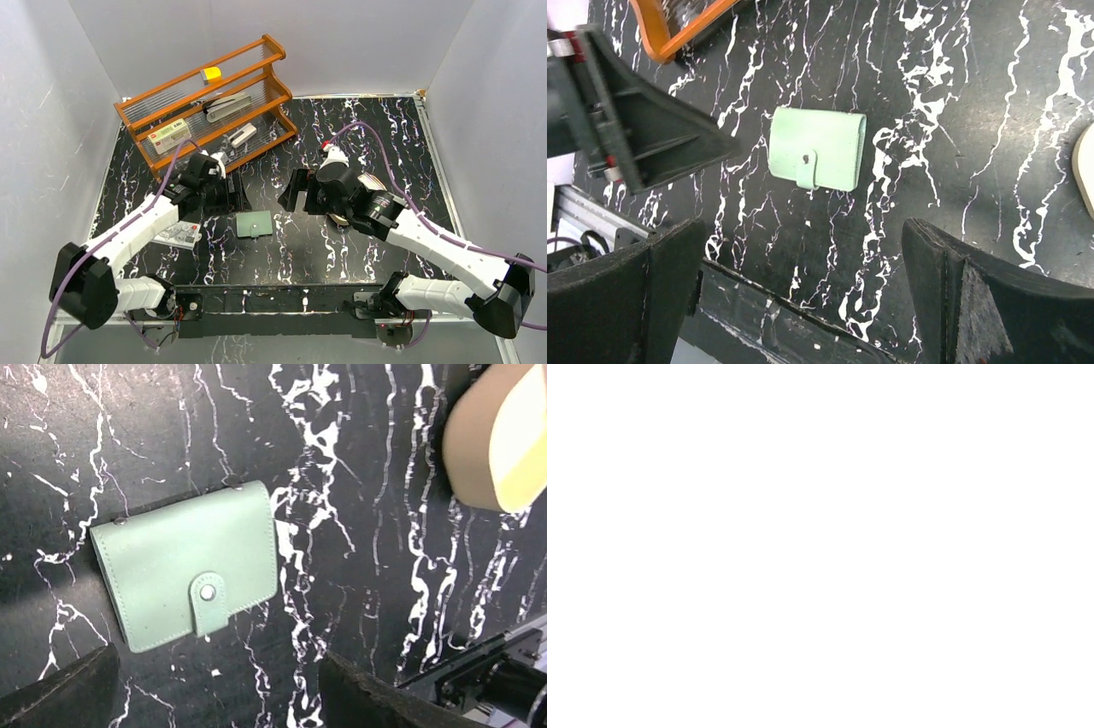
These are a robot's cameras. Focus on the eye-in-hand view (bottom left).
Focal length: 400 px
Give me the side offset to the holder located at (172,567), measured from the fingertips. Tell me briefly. Approximately 1.0 in to the left.
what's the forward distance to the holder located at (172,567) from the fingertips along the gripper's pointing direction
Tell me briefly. Approx. 3.0 in.
